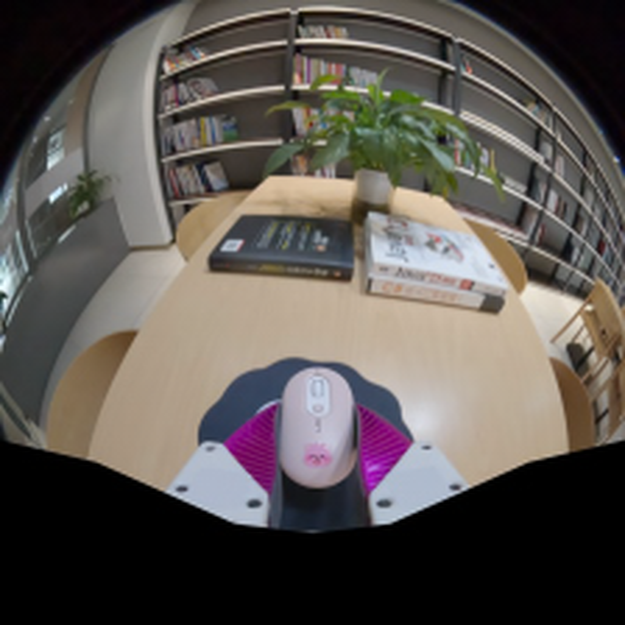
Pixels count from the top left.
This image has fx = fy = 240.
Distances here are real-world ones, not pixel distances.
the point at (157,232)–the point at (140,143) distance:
0.909 m.
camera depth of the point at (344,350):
0.298 m.
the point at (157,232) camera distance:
1.838 m.
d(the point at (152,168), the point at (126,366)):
1.980 m.
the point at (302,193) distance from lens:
0.693 m.
